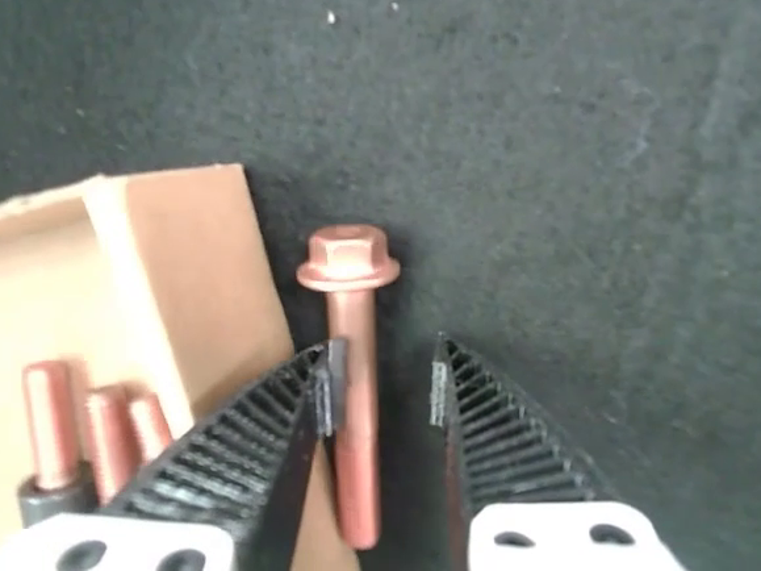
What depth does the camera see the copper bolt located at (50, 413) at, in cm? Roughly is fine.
18 centimeters
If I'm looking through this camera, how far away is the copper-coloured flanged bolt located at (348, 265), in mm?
127 millimeters
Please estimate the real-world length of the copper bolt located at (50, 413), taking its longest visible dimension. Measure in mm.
38 millimeters
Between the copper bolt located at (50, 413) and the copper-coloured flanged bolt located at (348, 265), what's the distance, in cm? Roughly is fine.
11 centimeters
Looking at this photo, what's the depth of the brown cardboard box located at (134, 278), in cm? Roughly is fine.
11 centimeters
